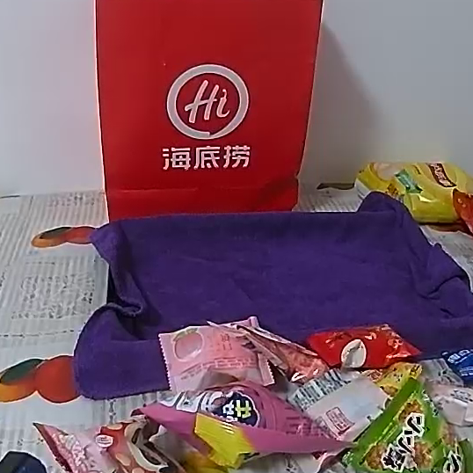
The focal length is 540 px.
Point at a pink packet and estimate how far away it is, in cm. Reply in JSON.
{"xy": [199, 357], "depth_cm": 37.6}
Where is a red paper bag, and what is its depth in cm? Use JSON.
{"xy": [204, 67], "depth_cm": 50.0}
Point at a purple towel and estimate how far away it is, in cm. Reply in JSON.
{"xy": [307, 273], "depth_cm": 54.7}
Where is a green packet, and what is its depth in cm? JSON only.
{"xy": [409, 444], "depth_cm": 33.3}
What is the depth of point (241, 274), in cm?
53.5
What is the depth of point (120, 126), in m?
0.524
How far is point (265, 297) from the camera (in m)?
0.507
